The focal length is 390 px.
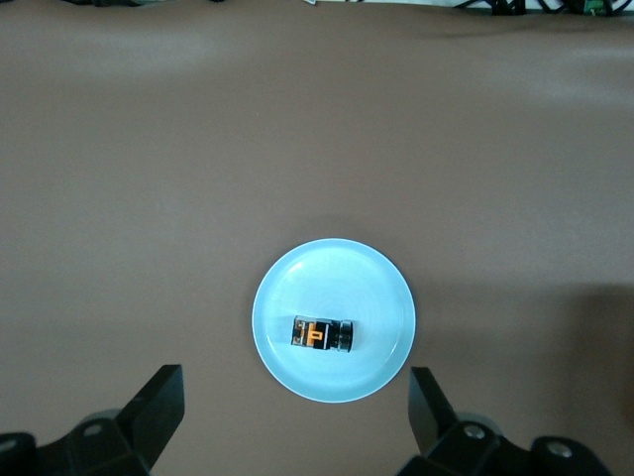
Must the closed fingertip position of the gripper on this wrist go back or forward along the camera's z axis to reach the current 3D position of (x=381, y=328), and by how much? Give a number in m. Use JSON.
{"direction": "forward", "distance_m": 0.285}

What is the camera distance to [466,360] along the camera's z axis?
453 mm

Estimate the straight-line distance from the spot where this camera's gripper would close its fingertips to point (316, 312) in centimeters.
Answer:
29.0

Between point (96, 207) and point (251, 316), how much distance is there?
235 mm

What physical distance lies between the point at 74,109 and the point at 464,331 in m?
0.553

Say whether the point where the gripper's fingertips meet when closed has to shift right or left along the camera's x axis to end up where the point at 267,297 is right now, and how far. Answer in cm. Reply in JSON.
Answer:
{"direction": "left", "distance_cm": 5.1}

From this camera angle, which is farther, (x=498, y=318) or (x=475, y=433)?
(x=498, y=318)

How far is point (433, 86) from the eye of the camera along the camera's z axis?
471 millimetres

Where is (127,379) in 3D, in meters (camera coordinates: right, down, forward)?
(-0.233, 0.165, 0.460)

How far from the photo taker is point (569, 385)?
1.473 ft

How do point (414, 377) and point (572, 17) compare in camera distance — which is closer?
point (414, 377)

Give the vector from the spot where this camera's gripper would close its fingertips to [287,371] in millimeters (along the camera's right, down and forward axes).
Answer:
(-28, 89, 284)

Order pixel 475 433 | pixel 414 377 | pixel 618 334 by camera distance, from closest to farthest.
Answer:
1. pixel 475 433
2. pixel 414 377
3. pixel 618 334

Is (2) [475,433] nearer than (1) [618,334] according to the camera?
Yes

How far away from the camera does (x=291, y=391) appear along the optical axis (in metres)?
0.439

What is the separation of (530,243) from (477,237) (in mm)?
63

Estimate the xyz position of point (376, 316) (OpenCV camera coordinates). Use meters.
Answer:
(0.066, 0.087, 0.450)

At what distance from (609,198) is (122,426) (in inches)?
21.46

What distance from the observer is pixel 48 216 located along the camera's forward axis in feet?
1.550

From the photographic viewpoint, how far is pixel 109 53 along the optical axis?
482mm

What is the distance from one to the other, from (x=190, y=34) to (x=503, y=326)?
52.7 cm

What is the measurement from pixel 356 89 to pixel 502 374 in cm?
38.5

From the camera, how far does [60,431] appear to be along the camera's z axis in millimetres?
459

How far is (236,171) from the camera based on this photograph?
0.470 m

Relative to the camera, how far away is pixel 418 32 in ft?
1.557

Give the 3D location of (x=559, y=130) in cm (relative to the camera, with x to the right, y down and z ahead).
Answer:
(29.2, -13.6, 46.4)

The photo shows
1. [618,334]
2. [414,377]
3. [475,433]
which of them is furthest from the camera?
[618,334]
